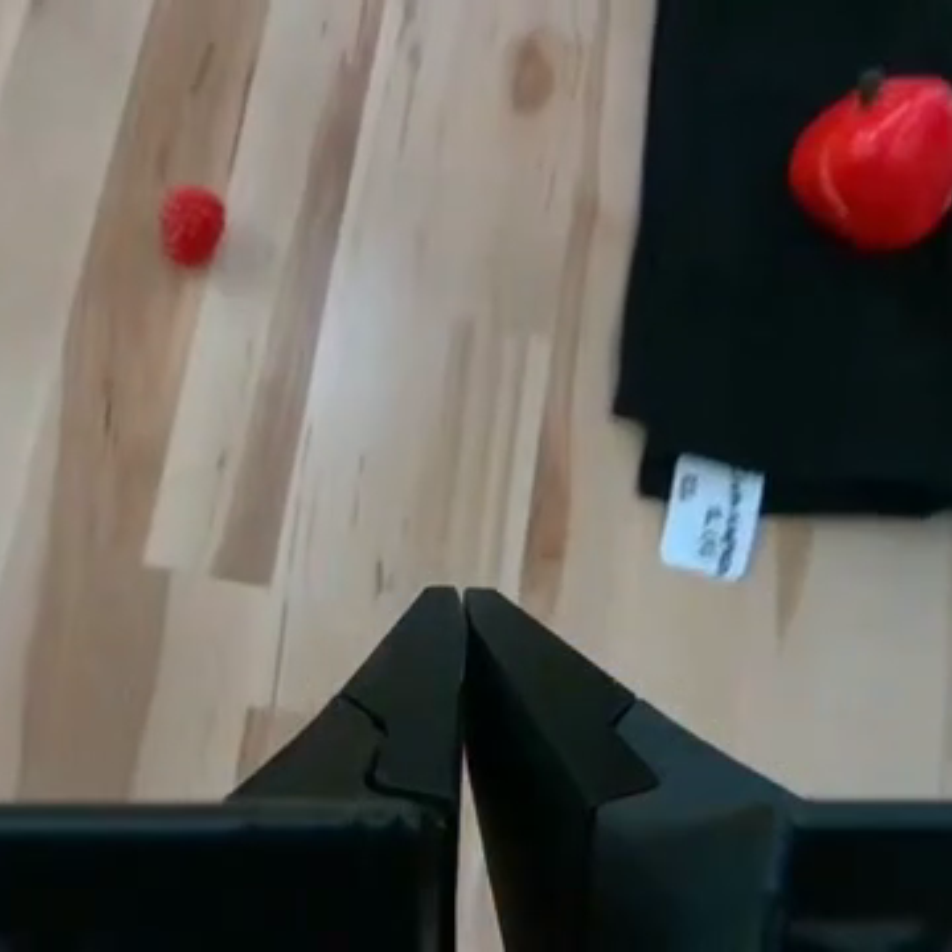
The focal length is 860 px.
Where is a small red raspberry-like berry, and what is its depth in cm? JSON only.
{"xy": [194, 210], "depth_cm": 29.8}
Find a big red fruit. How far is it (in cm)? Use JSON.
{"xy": [881, 146], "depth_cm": 31.2}
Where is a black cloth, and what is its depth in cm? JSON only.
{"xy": [810, 355], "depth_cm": 33.1}
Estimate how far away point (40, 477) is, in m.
0.291
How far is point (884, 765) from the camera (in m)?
0.321
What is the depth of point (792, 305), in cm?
33.6
